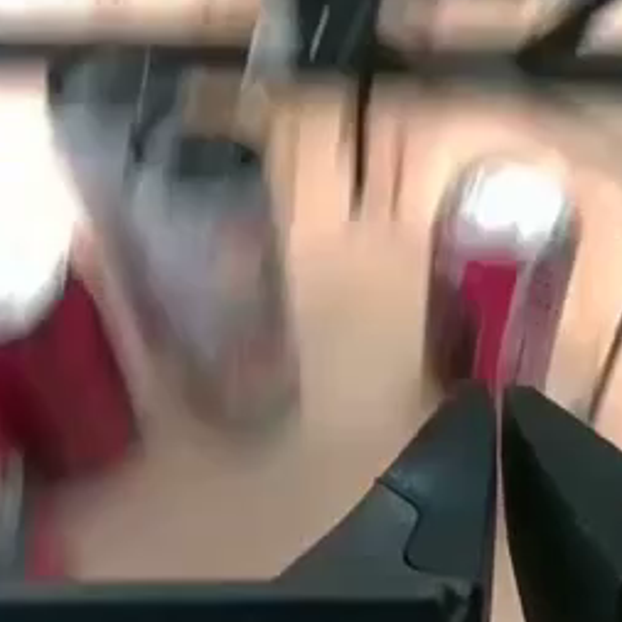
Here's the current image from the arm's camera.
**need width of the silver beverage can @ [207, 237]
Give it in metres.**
That'd be about 0.054 m.

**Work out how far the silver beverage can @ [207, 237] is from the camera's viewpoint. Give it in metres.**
About 0.293 m from the camera.

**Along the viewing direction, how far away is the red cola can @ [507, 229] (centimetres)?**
The depth is 32.8 cm.

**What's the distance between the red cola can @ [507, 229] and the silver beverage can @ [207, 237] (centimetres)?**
Roughly 11.9 cm in a straight line.

